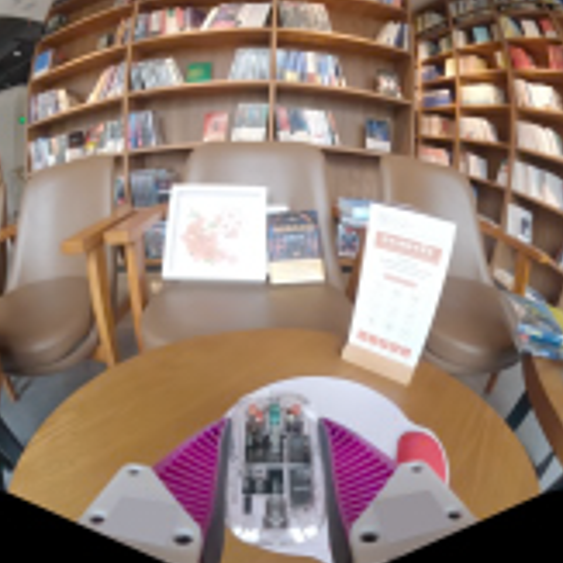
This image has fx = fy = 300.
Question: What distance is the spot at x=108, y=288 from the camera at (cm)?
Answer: about 73.0 centimeters

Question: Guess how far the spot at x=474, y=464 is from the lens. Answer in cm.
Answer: about 24.1 centimeters

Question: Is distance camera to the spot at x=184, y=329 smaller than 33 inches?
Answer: yes

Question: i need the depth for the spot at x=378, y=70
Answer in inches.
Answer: about 62.1 inches

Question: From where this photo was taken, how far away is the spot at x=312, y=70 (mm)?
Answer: about 1465 millimeters

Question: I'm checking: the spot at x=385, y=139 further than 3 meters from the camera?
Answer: no

